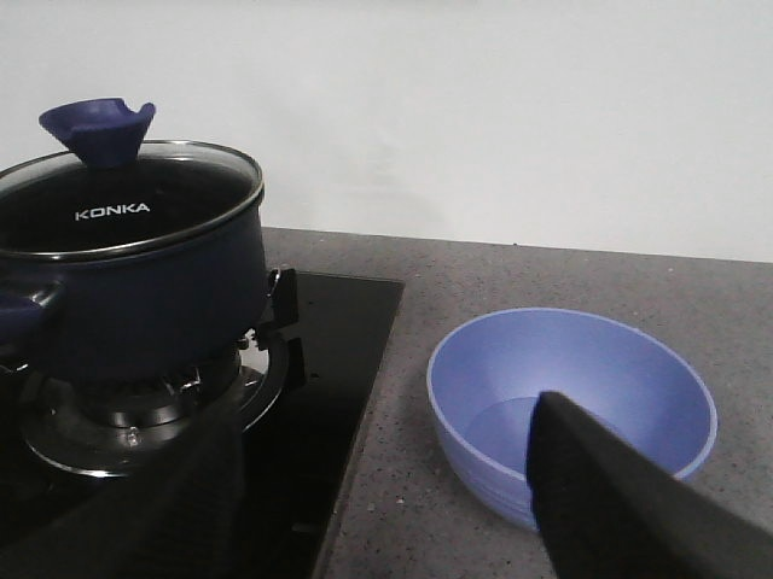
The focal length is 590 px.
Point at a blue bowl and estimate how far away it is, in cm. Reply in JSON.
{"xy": [492, 367], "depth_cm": 38.5}
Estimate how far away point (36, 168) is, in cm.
37.1
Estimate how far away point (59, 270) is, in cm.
29.1
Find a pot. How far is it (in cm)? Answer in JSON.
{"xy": [133, 262], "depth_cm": 29.6}
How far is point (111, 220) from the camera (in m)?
0.308
